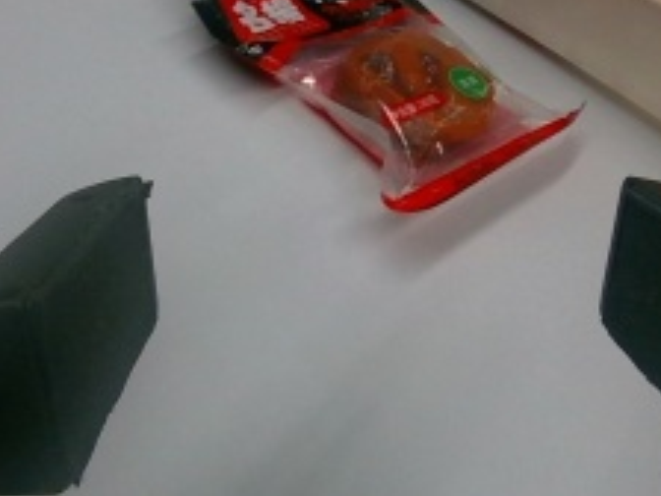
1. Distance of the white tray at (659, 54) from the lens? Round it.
~27 centimeters
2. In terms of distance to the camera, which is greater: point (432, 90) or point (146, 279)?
Point (432, 90)
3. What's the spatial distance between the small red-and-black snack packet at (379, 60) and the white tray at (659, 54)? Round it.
~12 centimeters
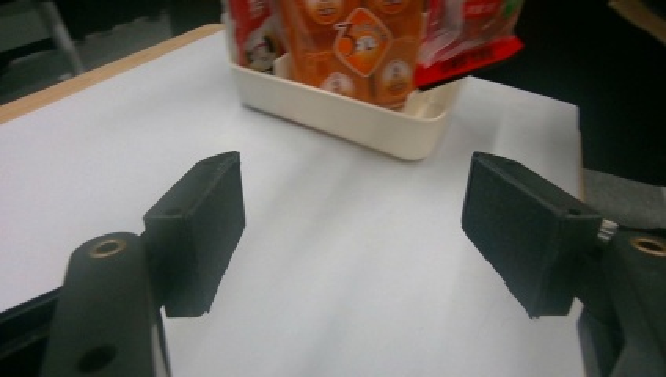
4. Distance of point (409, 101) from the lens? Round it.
~38 centimeters
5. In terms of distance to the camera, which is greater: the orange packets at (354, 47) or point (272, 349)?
The orange packets at (354, 47)
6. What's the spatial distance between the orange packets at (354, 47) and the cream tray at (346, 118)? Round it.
~7 centimeters
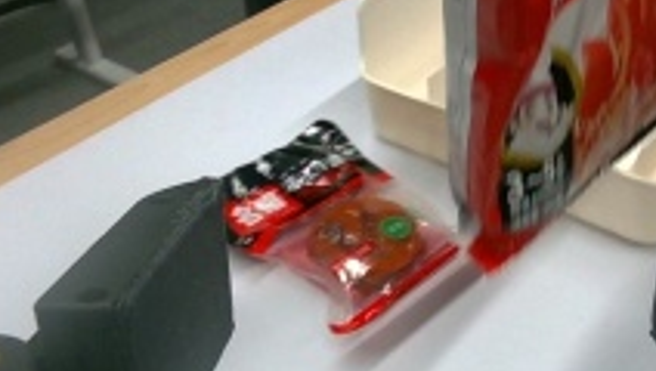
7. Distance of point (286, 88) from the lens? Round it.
~54 centimeters
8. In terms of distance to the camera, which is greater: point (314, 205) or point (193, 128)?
Point (193, 128)
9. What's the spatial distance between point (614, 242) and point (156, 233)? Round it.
~34 centimeters
